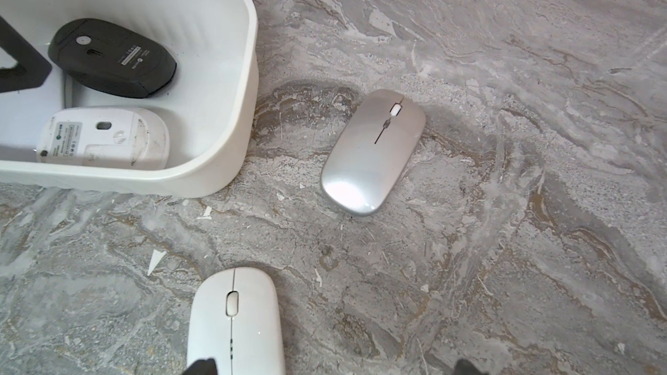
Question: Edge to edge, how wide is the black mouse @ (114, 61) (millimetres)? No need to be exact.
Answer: Approximately 58 mm.

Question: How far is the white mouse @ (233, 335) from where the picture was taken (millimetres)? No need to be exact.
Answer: Approximately 190 mm.

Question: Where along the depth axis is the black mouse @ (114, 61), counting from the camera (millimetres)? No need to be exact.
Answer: Approximately 251 mm.

